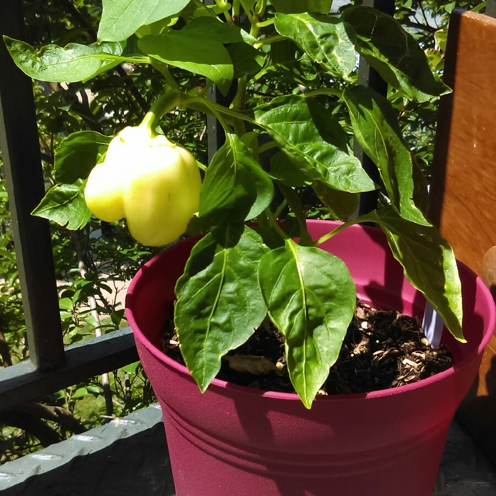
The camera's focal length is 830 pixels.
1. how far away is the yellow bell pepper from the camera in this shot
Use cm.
About 50.2 centimetres.
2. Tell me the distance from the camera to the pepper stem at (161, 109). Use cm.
About 54.7 centimetres.
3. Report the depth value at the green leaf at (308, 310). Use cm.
About 52.4 centimetres.
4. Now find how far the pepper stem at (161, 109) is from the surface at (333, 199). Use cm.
About 20.3 centimetres.
